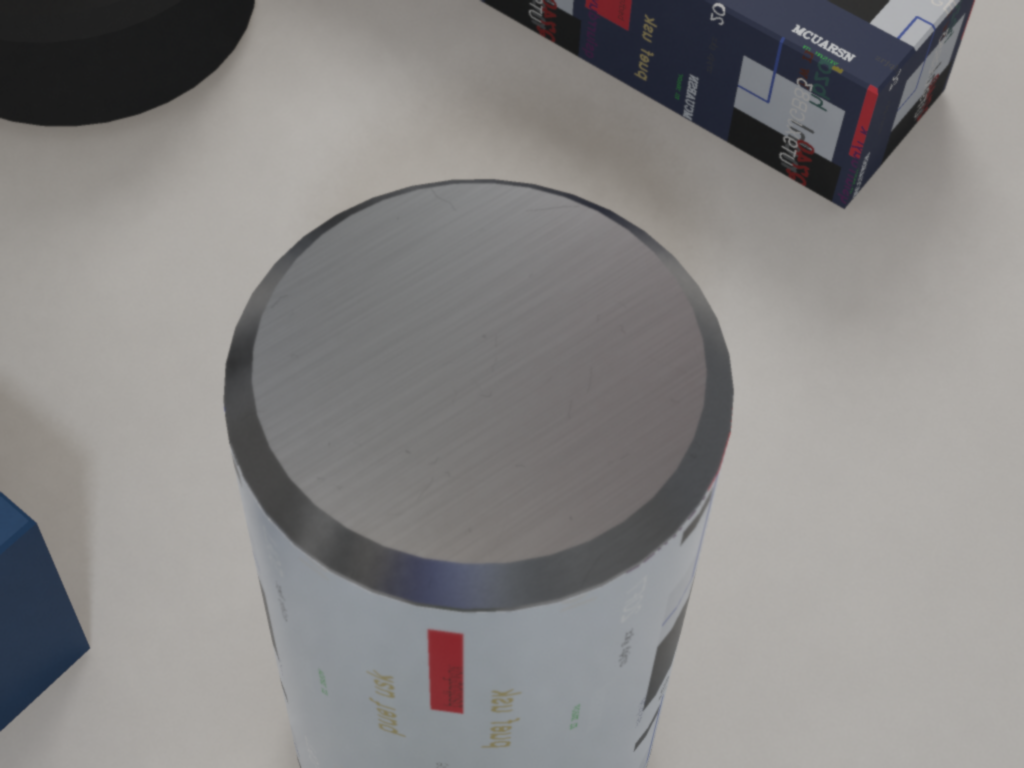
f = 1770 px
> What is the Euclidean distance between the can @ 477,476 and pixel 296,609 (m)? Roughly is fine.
roughly 0.04 m
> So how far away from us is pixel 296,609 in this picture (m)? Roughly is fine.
roughly 0.24 m
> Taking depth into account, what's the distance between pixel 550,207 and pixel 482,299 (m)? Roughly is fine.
roughly 0.02 m
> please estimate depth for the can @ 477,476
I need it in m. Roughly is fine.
roughly 0.22 m
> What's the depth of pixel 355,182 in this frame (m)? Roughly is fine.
roughly 0.40 m
